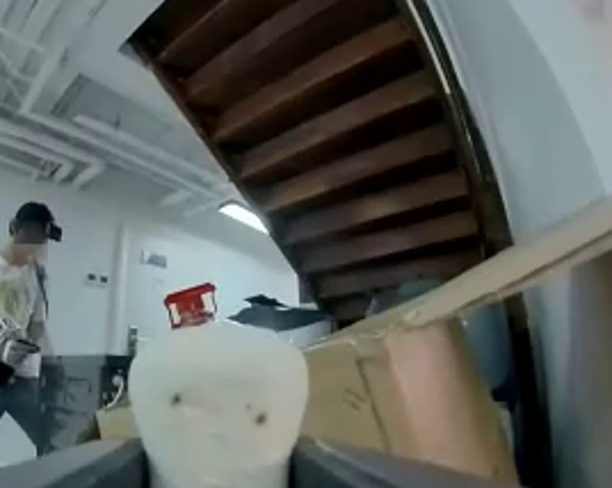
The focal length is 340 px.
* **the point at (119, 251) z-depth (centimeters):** 273
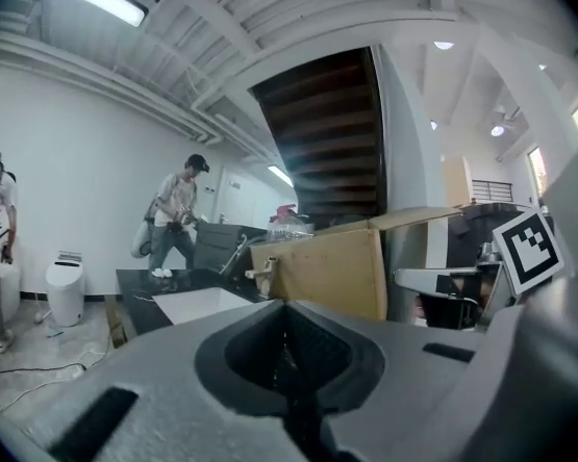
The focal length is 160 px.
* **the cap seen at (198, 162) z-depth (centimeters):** 131
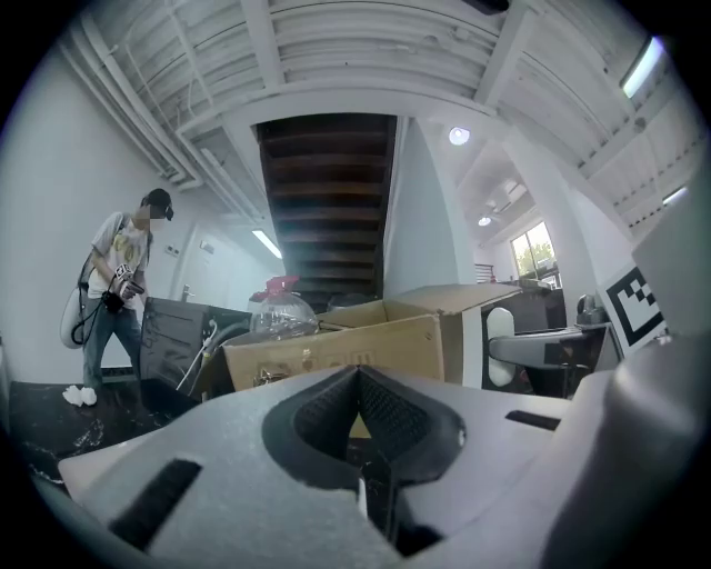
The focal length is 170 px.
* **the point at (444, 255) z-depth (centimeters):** 76
